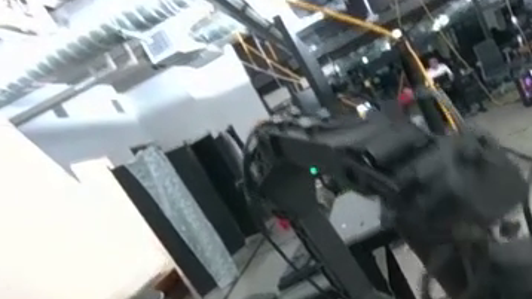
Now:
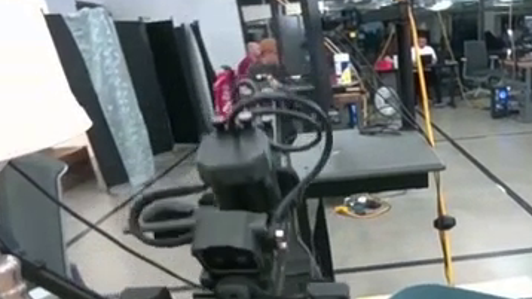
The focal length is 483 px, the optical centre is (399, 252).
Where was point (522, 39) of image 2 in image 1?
[528, 22]
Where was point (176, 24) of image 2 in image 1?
[214, 135]
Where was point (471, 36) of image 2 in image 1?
[478, 39]
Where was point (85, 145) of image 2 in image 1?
[173, 267]
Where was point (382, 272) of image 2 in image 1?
hidden
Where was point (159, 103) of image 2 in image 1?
[222, 207]
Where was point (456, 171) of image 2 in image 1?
hidden
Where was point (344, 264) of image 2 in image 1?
out of view
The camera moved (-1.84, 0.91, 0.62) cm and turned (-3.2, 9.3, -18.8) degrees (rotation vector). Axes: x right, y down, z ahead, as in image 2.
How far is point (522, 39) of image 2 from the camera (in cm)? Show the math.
Same point in image 1: (528, 22)
Lens distortion: small
Without the rotation = (528, 22) rotated by (3.2, -9.3, 18.8) degrees = (520, 40)
Shift in x = 520 - 522 = -2 px, too small to triangulate
Depth: about 555.7 cm
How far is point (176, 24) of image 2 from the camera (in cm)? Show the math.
Same point in image 1: (214, 135)
Lens distortion: small
Without the rotation = (214, 135) rotated by (3.2, -9.3, 18.8) degrees = (173, 24)
Shift in x = 173 - 176 = -3 px, too small to triangulate
Depth: about 521.3 cm
